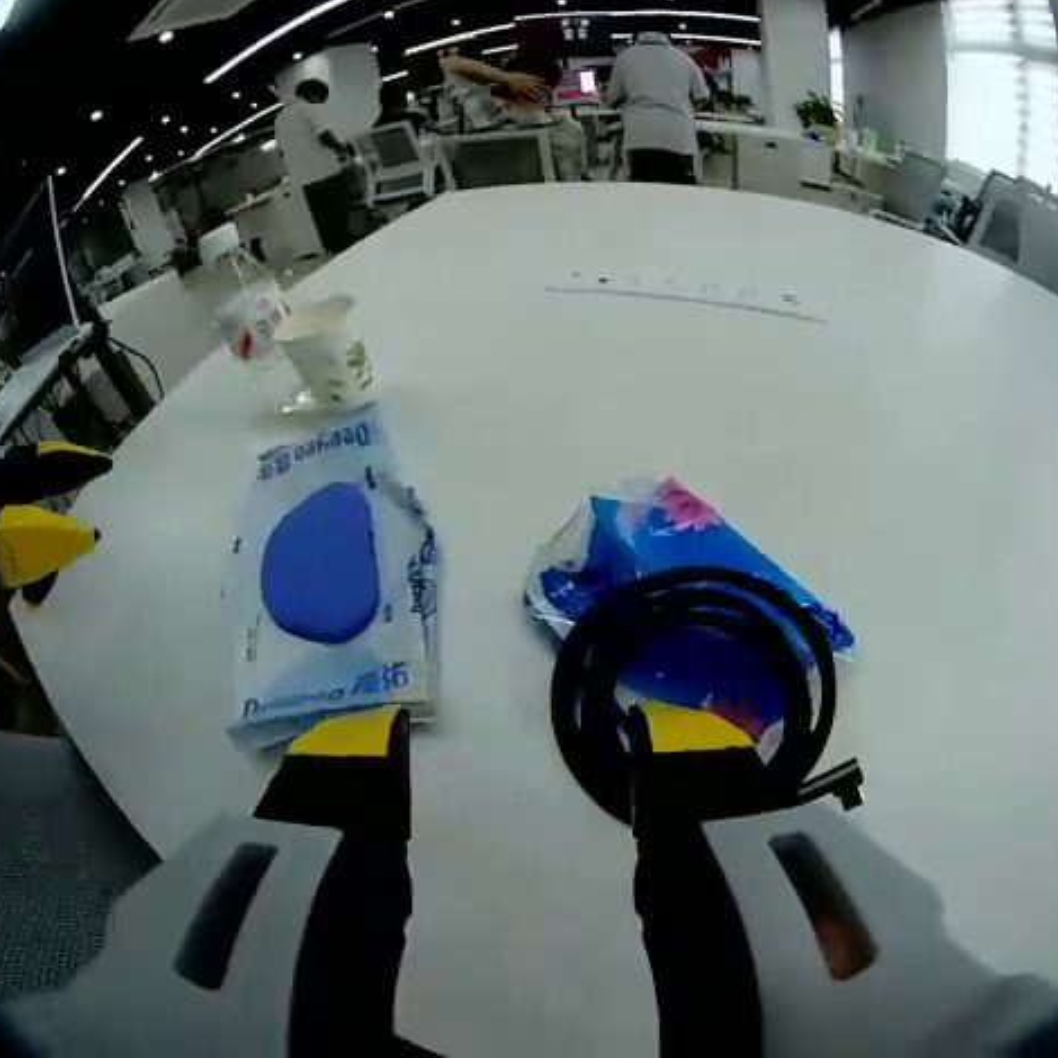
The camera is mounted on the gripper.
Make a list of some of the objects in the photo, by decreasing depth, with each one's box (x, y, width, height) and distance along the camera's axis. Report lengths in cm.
1. gray office chair: [356, 122, 78, 85]; 230.0 cm
2. gray office chair: [443, 128, 113, 61]; 142.7 cm
3. white ruler: [545, 270, 283, 54]; 40.7 cm
4. paper cup: [277, 295, 97, 112]; 32.4 cm
5. paper cup: [216, 281, 77, 86]; 31.1 cm
6. white blue wipes pack: [223, 405, 216, 345]; 23.9 cm
7. blue tissue pack: [524, 479, 331, 266]; 21.1 cm
8. black coiled cable: [552, 567, 310, 257]; 15.9 cm

